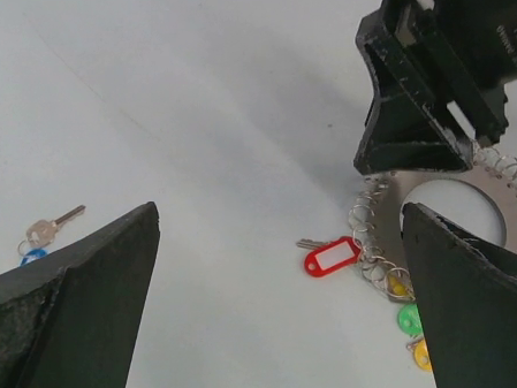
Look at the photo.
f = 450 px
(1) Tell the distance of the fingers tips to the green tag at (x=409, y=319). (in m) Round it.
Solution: Something like 0.24 meters.
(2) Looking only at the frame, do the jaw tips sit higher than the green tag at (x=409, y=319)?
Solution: Yes.
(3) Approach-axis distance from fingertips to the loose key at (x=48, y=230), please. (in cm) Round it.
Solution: Around 12 centimeters forward.
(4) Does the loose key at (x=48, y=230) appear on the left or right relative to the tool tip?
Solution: For the loose key at (x=48, y=230), it's left.
